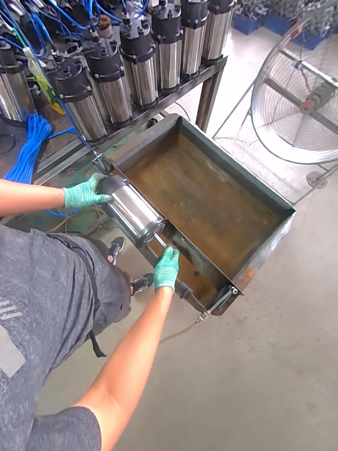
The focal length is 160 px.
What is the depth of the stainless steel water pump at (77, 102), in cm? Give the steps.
Endpoints: (56, 51), (100, 140)
True size ≈ 39.4 cm
Apparent size = √((100 - 56)² + (140 - 51)²) = 99 px
Depth = focal length · true size / apparent size = 160 · 39.4 / 99 = 63.7 cm
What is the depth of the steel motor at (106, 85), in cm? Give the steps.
Endpoints: (94, 32), (121, 127)
True size ≈ 41.8 cm
Apparent size = √((121 - 94)² + (127 - 32)²) = 99 px
Depth = focal length · true size / apparent size = 160 · 41.8 / 99 = 67.6 cm
